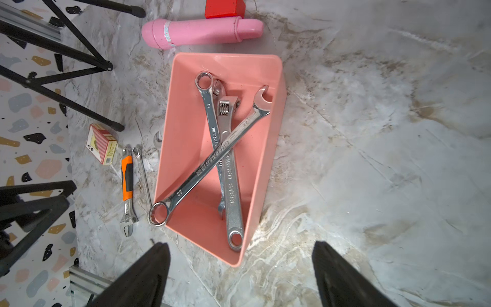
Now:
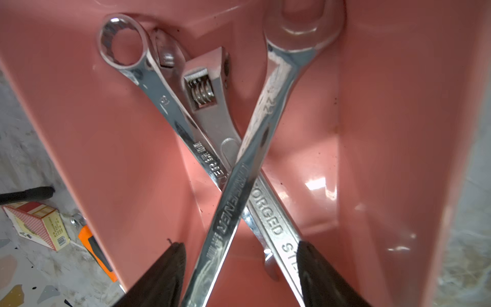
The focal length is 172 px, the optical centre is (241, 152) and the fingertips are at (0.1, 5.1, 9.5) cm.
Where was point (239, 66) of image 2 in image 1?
[242, 105]
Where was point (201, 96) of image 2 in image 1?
[223, 111]
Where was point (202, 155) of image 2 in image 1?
[213, 133]
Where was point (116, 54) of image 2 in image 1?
[200, 83]
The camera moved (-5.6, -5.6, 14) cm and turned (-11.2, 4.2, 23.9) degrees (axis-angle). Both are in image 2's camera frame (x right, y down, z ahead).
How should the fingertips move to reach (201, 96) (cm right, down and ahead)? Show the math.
In image 1: (223, 111)
Lens distortion: small
Corrected for the turn = (223, 111) rotated by (11.2, -4.2, -23.9) degrees = (185, 88)
Parallax in x = 185 - 201 = -16 px
Pixels from centre = 185 - 241 = -56 px
Depth = (focal length * move right - pixels from centre * move ahead) / parallax = (172 * (-5.6) - (-56) * 14) / (-16) = (-963.2 - (-784)) / (-16) = -179.2 / (-16) = 11.2 cm
Right of the camera ~ -2.6 cm
Down from the camera ~ -3.4 cm
From the fingertips = (right, down, depth) - fingertips = (-2.6, -3.4, 11.2) - (0.1, 5.1, 9.5) = (-2.7, -8.5, 1.7) cm
Between the fingers? no
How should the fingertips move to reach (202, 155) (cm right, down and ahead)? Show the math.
In image 1: (213, 133)
Lens distortion: small
Corrected for the turn = (213, 133) rotated by (11.2, -4.2, -23.9) degrees = (186, 115)
Parallax in y = 115 - 155 = -40 px
Pixels from centre = 115 - 152 = -37 px
Depth = (focal length * move down - pixels from centre * move ahead) / parallax = (172 * (-5.6) - (-37) * 14) / (-40) = (-963.2 - (-518)) / (-40) = -445.2 / (-40) = 11.1 cm
Right of the camera = (x - centre x) * depth / focal length = (202 - 241) * 11.1 / 172 = -2.5 cm
Down from the camera = (y - centre y) * depth / focal length = (155 - 152) * 11.1 / 172 = 0.2 cm
From the fingertips = (right, down, depth) - fingertips = (-2.5, 0.2, 11.1) - (0.1, 5.1, 9.5) = (-2.6, -4.9, 1.6) cm
Between the fingers? no
